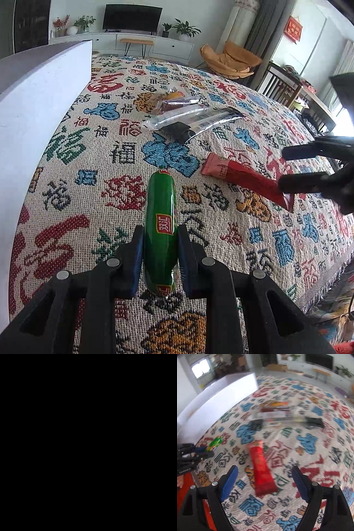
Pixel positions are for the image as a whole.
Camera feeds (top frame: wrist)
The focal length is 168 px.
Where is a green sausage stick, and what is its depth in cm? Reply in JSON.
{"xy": [159, 217], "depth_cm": 11.7}
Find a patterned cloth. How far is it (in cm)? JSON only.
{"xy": [293, 245], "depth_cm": 17.7}
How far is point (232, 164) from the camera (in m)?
0.193
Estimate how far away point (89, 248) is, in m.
0.133
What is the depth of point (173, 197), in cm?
13.1
